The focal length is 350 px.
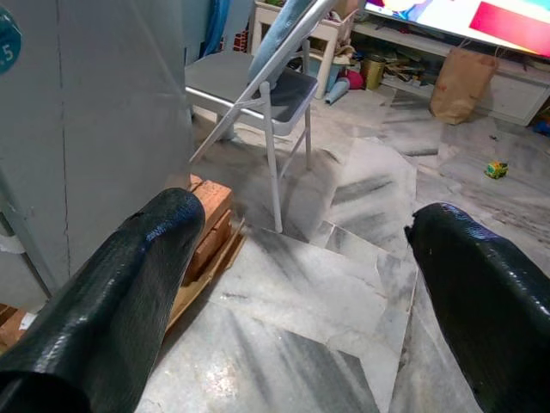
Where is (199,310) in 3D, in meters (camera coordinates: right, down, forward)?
(-0.204, 0.289, 0.940)

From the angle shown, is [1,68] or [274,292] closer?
[1,68]

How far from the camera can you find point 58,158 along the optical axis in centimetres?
48.1

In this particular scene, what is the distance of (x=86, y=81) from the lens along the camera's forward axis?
1.597 feet

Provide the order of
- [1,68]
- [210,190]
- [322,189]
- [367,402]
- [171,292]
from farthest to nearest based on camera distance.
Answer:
[322,189], [210,190], [367,402], [1,68], [171,292]

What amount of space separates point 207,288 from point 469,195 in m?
1.157

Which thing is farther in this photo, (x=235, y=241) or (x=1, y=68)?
(x=235, y=241)

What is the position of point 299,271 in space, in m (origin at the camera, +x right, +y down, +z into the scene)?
(0.075, 0.209, 1.070)

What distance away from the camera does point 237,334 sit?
2.969 ft

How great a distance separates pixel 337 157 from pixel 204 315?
91.0 centimetres

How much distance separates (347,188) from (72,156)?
106.5 cm

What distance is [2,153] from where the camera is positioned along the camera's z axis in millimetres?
398

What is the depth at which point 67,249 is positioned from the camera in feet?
1.819

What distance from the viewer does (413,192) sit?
4.709 ft

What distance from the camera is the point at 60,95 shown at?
451 millimetres

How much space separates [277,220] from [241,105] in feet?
1.307

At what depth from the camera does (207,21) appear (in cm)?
108.5

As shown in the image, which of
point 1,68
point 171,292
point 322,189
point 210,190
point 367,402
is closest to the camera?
point 171,292

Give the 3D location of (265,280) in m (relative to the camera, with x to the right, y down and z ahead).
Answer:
(-0.027, 0.230, 1.032)

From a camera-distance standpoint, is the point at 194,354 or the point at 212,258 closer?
the point at 194,354

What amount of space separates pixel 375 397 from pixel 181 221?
0.926 metres

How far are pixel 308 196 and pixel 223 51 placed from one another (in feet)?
1.974

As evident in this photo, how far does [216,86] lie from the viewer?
1016 mm
